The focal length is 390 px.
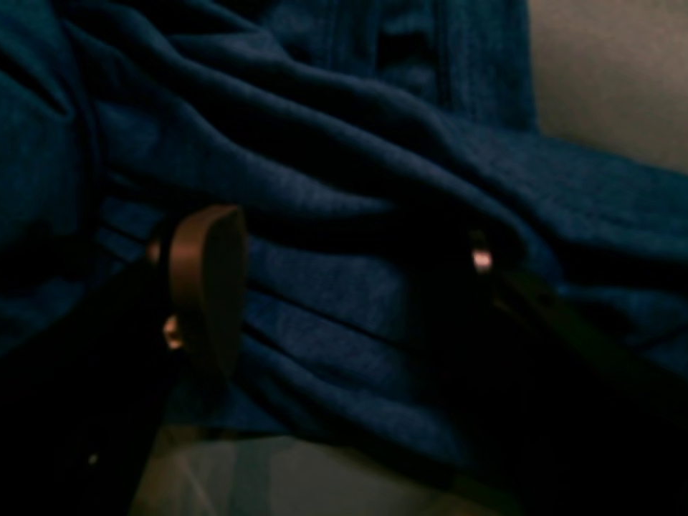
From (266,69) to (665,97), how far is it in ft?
0.345

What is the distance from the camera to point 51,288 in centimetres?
11.3

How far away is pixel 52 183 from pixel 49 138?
13 millimetres

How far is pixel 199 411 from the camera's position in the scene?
0.123 metres

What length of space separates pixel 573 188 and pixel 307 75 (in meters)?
0.073

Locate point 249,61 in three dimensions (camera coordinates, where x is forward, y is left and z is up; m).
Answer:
(0.117, 0.028, 0.059)

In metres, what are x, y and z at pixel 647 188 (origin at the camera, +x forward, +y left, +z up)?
(0.102, -0.077, 0.018)

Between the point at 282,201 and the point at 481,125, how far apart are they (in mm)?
58

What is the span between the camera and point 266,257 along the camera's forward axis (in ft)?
0.354

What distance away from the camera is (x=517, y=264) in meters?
0.092

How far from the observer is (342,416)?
97mm

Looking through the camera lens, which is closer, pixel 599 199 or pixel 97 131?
pixel 599 199

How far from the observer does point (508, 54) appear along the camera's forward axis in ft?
0.374

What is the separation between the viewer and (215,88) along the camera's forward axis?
0.116 m

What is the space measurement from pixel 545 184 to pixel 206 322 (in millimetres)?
83

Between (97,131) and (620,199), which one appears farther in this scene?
(97,131)

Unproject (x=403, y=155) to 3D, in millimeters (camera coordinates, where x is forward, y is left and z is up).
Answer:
(97, -14, 25)

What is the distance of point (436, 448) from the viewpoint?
0.298 feet

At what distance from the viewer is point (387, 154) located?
97 millimetres

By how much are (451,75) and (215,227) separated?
8.3 cm
